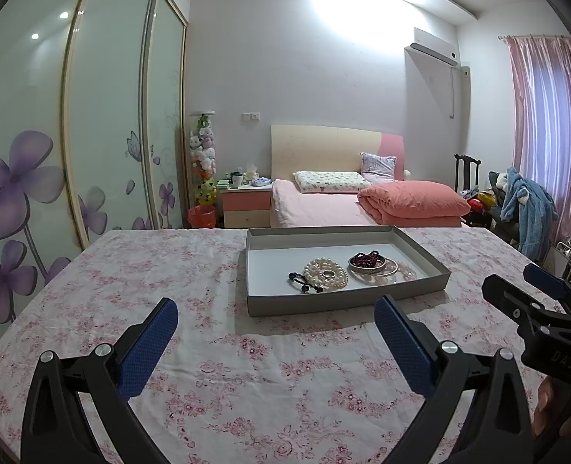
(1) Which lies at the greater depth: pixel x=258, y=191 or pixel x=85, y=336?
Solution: pixel x=258, y=191
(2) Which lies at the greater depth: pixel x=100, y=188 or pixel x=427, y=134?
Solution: pixel x=427, y=134
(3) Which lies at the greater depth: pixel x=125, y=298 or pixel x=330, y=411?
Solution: pixel x=125, y=298
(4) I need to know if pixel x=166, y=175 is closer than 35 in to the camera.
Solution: no
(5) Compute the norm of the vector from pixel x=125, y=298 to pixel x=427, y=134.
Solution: 124.9 in
